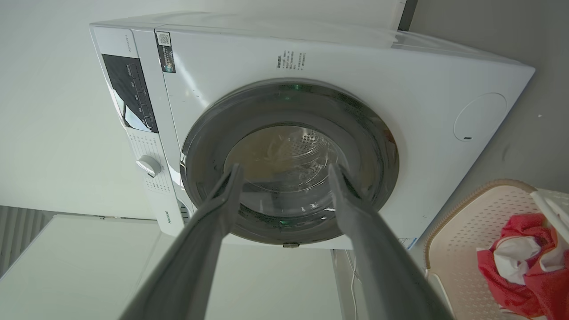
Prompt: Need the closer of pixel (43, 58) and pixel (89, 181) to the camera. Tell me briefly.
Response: That would be pixel (43, 58).

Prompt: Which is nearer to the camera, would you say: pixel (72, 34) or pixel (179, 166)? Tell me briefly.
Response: That's pixel (179, 166).

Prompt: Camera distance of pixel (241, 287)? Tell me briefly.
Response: I'd estimate 49.3 inches.

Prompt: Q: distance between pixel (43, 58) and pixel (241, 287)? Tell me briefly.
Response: 59.3 inches

